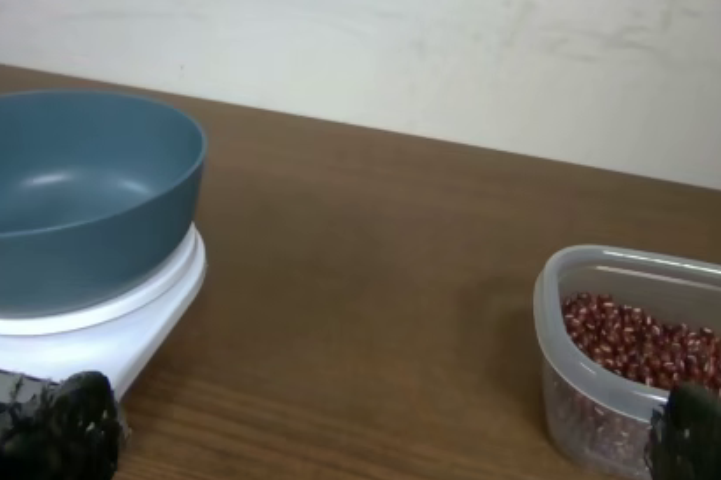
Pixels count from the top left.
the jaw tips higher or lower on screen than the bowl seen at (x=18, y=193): Lower.
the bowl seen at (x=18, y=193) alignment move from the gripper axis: Left by 9 inches and down by 3 inches.
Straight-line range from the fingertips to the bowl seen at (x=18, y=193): 14 inches.
